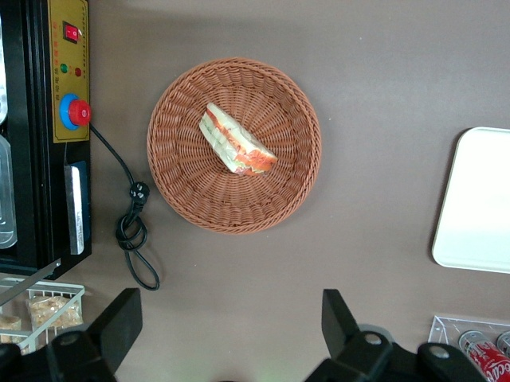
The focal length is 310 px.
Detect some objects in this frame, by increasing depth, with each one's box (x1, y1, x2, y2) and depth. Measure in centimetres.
1. black toaster oven: [0, 0, 92, 279], 44.2 cm
2. wrapped sandwich: [199, 103, 277, 175], 44.5 cm
3. white wire basket: [0, 278, 85, 354], 49.7 cm
4. red soda can: [459, 331, 510, 382], 55.2 cm
5. round wicker basket: [147, 57, 321, 234], 56.8 cm
6. white rectangular tray: [432, 127, 510, 273], 57.8 cm
7. packaged bread: [28, 296, 83, 329], 62.6 cm
8. clear plastic bin: [428, 316, 510, 349], 62.6 cm

